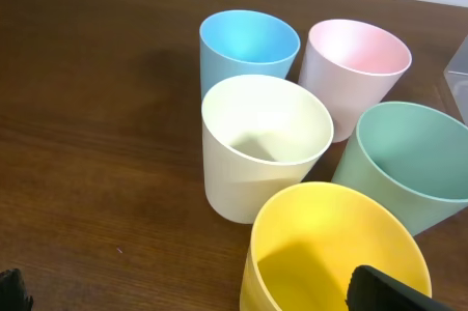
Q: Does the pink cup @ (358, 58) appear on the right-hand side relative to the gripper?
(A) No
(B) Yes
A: (B) Yes
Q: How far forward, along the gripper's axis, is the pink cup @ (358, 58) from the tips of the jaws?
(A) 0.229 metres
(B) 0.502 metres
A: (A) 0.229 metres
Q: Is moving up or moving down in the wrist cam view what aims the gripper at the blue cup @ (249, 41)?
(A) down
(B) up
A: (B) up
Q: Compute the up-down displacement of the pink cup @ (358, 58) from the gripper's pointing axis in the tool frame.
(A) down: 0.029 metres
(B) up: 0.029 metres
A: (B) up: 0.029 metres
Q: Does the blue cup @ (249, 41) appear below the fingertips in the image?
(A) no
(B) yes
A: (A) no
